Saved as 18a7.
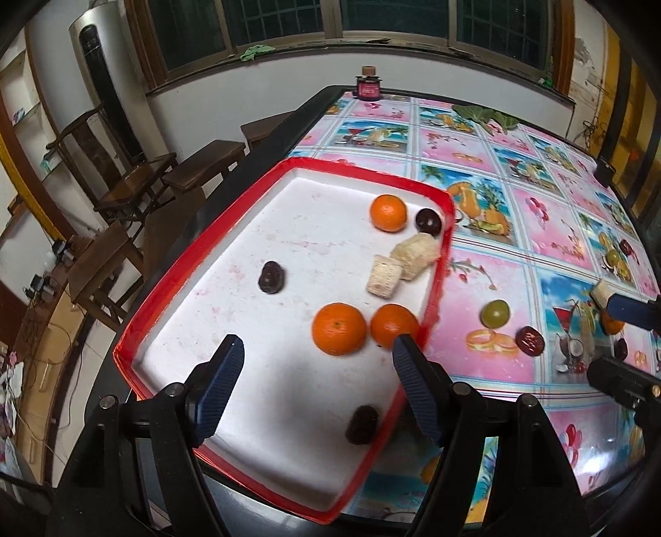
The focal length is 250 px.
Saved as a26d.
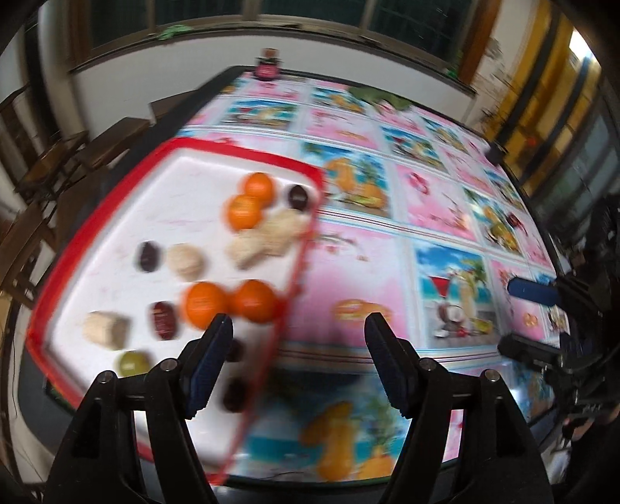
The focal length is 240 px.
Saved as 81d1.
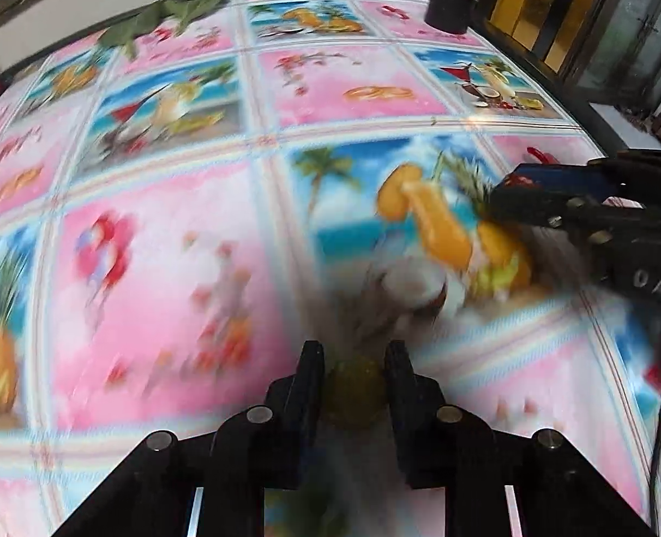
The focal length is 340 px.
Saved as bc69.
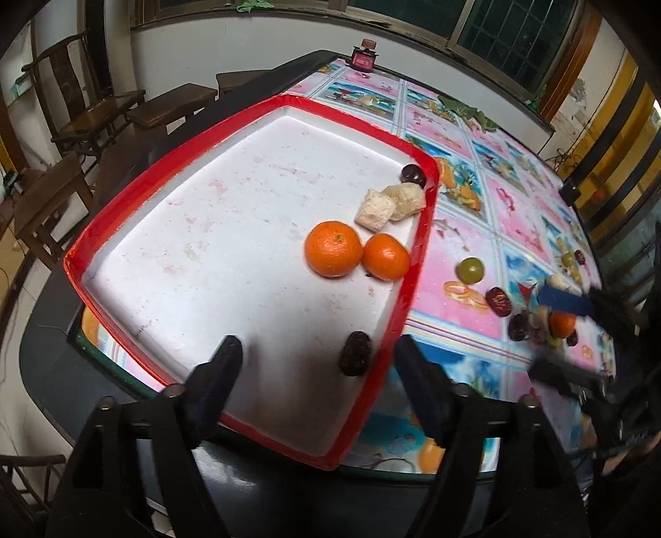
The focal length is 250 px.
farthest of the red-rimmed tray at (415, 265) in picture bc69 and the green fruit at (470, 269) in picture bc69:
the green fruit
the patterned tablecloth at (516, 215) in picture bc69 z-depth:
292 mm
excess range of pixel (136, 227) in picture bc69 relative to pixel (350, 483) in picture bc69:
50 mm
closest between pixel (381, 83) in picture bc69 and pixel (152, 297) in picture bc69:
pixel (152, 297) in picture bc69
